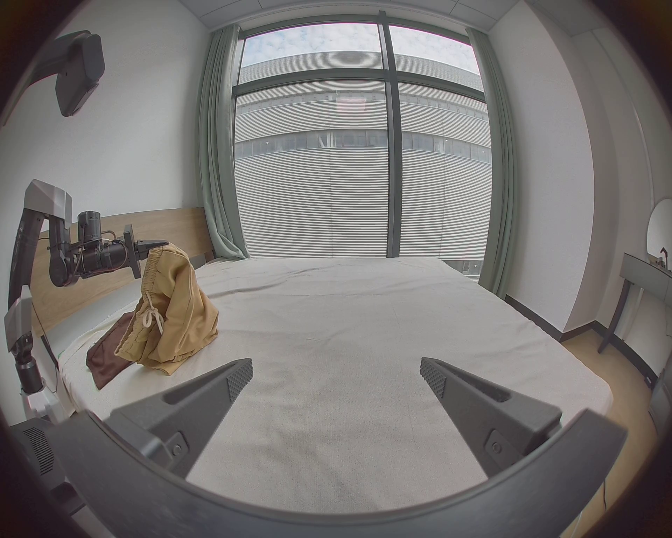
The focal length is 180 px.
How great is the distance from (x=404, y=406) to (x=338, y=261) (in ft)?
3.640

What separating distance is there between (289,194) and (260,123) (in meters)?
0.712

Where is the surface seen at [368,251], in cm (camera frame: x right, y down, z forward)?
(28.7, -15.5, 155.9)

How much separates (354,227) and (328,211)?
0.836 feet

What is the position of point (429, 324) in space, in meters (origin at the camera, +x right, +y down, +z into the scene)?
(0.317, 0.184, 0.553)

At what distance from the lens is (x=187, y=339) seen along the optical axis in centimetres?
40.6

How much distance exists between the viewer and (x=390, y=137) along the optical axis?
1223 mm

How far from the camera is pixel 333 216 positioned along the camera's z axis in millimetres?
1469

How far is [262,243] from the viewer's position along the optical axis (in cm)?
151.1

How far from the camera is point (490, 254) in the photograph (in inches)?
51.11

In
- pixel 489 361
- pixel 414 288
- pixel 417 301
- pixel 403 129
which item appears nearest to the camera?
pixel 489 361

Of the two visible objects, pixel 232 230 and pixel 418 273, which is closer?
pixel 418 273

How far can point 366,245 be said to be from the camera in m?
1.544

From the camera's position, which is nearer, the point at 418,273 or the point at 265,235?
the point at 418,273

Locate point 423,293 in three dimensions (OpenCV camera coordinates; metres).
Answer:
(0.408, 0.110, 0.787)

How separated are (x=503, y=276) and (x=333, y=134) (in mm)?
1919

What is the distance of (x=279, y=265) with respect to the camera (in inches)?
50.21

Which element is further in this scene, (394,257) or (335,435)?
(394,257)

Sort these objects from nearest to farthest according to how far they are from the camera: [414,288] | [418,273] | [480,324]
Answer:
1. [480,324]
2. [414,288]
3. [418,273]

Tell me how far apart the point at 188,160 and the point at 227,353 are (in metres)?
1.645

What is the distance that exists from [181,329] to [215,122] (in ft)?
5.519

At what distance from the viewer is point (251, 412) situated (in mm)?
288

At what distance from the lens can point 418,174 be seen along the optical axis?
1277 mm
